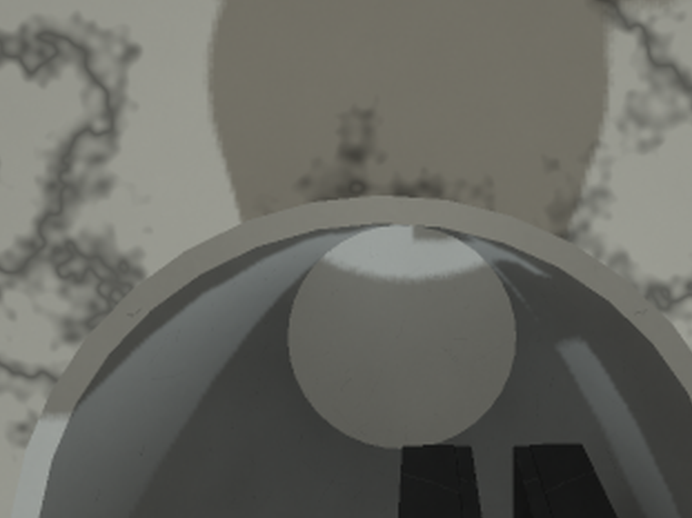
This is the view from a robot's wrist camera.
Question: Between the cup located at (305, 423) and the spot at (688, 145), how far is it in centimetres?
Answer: 10.7 centimetres

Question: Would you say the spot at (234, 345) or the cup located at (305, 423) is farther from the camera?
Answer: The cup located at (305, 423)

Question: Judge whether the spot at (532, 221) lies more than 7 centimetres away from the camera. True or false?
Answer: True

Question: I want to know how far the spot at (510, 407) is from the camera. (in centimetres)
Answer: 16.6 centimetres

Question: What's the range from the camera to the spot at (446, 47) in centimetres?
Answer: 16.6 centimetres

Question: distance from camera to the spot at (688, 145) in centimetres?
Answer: 16.4 centimetres

